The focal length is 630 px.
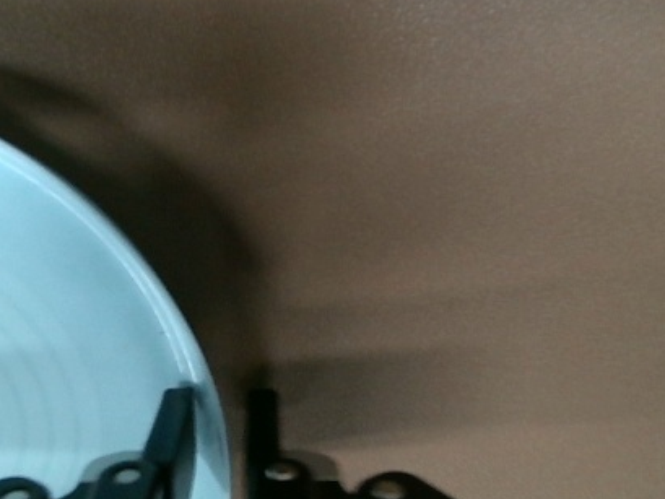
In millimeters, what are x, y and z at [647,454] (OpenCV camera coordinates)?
(82, 53, 179)

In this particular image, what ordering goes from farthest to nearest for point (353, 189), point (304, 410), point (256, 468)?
point (304, 410)
point (353, 189)
point (256, 468)

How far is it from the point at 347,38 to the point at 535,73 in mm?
41

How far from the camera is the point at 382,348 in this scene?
162mm

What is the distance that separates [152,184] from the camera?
14.2 cm

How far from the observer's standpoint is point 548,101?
0.14 meters

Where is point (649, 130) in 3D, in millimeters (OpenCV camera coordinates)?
(70, -26, 145)

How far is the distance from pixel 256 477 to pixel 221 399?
0.150ft

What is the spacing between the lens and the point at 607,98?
14.1 centimetres

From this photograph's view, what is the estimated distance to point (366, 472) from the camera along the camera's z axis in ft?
0.58

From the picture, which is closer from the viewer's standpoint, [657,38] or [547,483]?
[657,38]

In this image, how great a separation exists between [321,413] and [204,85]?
89 millimetres

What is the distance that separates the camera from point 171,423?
0.463ft

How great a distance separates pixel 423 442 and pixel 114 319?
0.09 m

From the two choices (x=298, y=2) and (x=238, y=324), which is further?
(x=238, y=324)

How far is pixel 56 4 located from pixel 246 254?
70mm

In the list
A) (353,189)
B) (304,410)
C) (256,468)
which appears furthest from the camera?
(304,410)

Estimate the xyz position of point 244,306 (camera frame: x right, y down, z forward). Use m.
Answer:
(-0.022, 0.014, 0.155)

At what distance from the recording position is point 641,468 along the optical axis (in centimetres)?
18.0

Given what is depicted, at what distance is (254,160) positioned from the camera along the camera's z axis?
0.463ft

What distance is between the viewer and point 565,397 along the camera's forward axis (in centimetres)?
17.0

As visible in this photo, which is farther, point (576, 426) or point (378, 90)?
point (576, 426)

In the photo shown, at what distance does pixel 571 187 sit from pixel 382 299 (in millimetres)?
50
